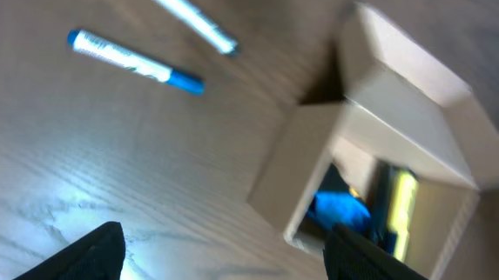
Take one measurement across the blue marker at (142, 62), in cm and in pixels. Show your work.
Physical size ≈ 13.9 cm
Opposite edges: (68, 36), (203, 85)
Size in the image = √((203 − 68)² + (85 − 36)²) = 144 px
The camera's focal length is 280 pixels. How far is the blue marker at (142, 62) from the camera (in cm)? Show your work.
Distance = focal length × physical size / size in the image = 280 × 13.9 / 144 = 27.0 cm
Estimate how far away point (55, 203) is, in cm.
29.1
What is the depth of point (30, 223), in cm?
28.6
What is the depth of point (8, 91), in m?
0.272
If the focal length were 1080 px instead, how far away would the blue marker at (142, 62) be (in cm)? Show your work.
Distance = focal length × physical size / size in the image = 1080 × 13.9 / 144 = 104.2 cm
